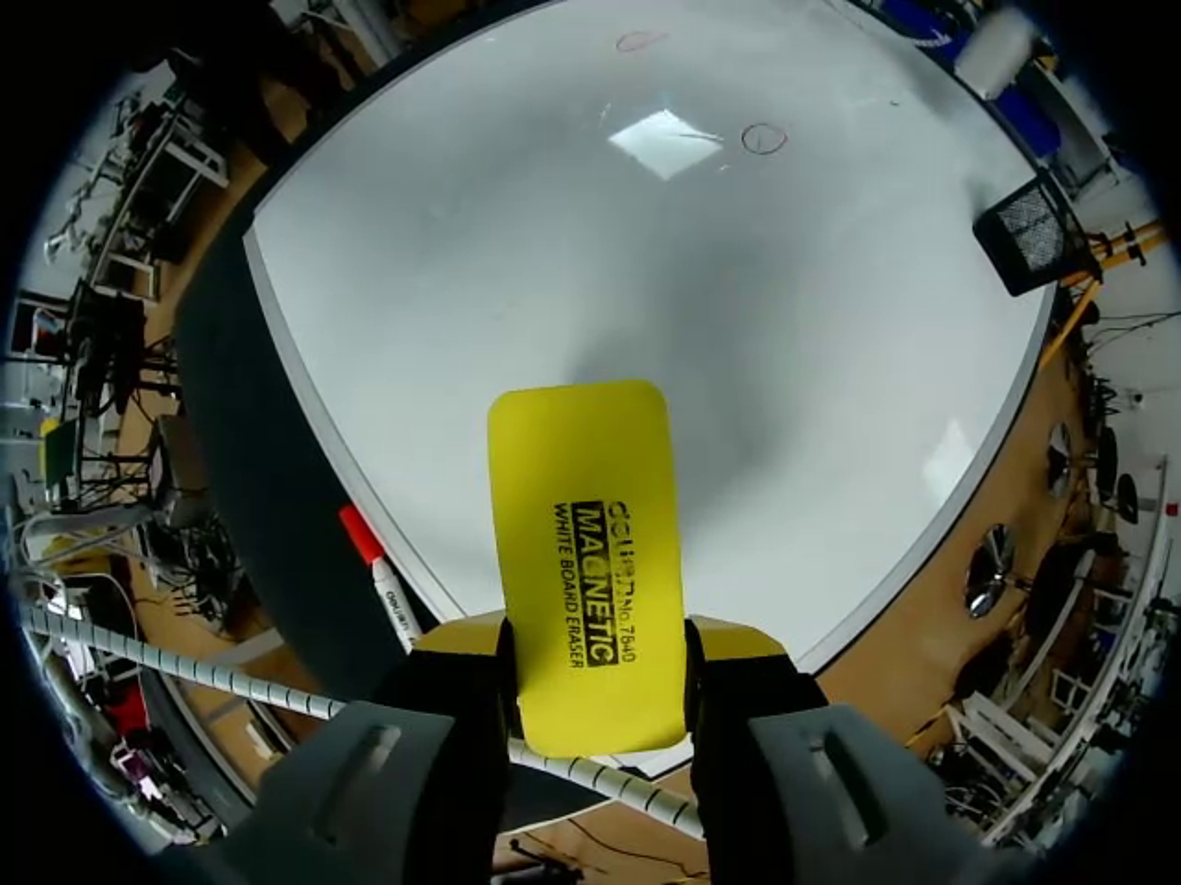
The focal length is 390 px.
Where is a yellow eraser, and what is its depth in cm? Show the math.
Pixel: (580, 456)
Opposite edges: (502, 577), (677, 562)
Size in pixels = √((677 - 502)² + (577 - 562)²) = 176 px
Real size ≈ 4.5 cm
Depth = focal length · real size / size in pixels = 390 · 4.5 / 176 = 10.0 cm
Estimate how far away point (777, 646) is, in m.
0.081
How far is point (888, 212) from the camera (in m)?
0.176
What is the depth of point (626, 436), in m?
0.100
